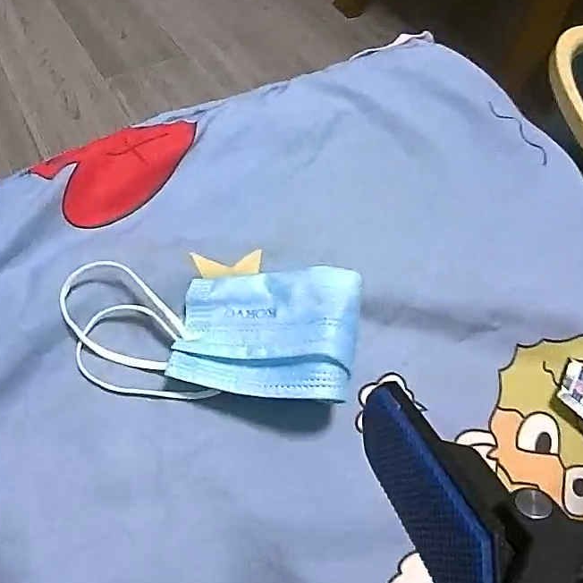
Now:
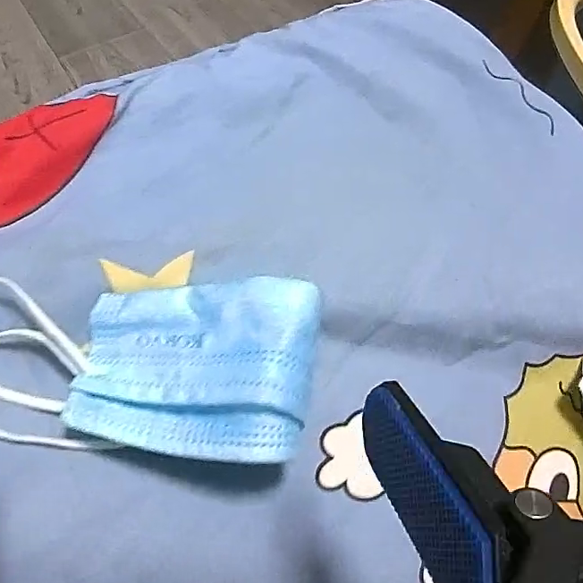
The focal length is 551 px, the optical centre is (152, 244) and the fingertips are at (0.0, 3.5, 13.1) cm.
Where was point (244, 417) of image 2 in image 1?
[310, 366]
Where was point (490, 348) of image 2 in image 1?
[486, 331]
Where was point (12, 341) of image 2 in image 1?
[120, 314]
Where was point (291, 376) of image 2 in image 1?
[343, 337]
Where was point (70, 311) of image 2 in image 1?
[167, 292]
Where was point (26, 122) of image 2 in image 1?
[121, 141]
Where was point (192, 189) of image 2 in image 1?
[256, 201]
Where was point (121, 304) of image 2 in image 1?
[210, 286]
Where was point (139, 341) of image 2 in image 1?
[226, 313]
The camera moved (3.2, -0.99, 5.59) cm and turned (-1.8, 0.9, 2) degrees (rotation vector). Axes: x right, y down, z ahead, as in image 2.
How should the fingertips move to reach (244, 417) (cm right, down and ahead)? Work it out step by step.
Same point in image 1: (310, 366)
Lens distortion: small
Without the rotation = (310, 366) rotated by (1.8, -0.9, -2) degrees = (304, 342)
Shift in y = 342 − 417 = -75 px
Pixels from centre = 342 − 244 = 98 px
Depth = (focal length × move down − pixels from centre × move ahead) / shift = (551 × (-0.99) − 98 × 5.59) / (-75) = (-545.49 − 547.82) / (-75) = -1093.31 / (-75) = 14.6 cm
Right of the camera ≈ 2.5 cm
Down from the camera ≈ 4.8 cm
From the fingertips = (right, down, depth) − fingertips = (2.5, 4.8, 14.6) − (0.0, 3.5, 13.1) = (2.5, 1.3, 1.5) cm
Would the fingertips close on that exact spot? maybe
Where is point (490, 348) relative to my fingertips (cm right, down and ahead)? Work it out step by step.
Same point in image 1: (486, 331)
Lens distortion: large, but it has little effect on this depth
Without the rotation = (486, 331) rotated by (1.8, -0.9, -2) degrees = (475, 301)
Shift in y = 301 − 348 = -47 px
Pixels from centre = 301 − 244 = 57 px
Depth = (focal length × move down − pixels from centre × move ahead) / shift = (551 × (-0.99) − 57 × 5.59) / (-47) = (-545.49 − 318.63) / (-47) = -864.12 / (-47) = 18.4 cm
Right of the camera ≈ 13.3 cm
Down from the camera ≈ 4.1 cm
From the fingertips = (right, down, depth) − fingertips = (13.3, 4.1, 18.4) − (0.0, 3.5, 13.1) = (13.3, 0.6, 5.3) cm
Would the fingertips close on that exact spot? no
